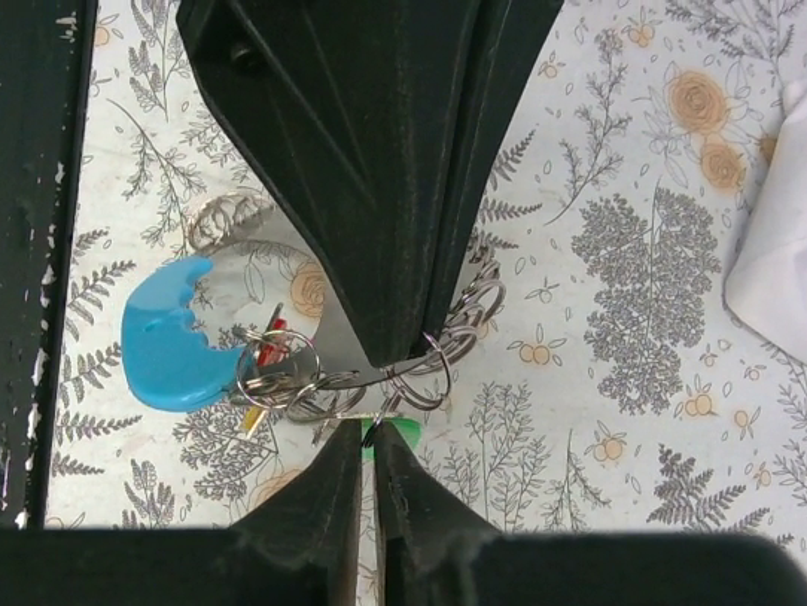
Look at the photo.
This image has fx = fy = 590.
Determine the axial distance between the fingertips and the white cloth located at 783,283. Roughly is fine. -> Approximately 0.14 m.
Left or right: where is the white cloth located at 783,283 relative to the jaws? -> Right.
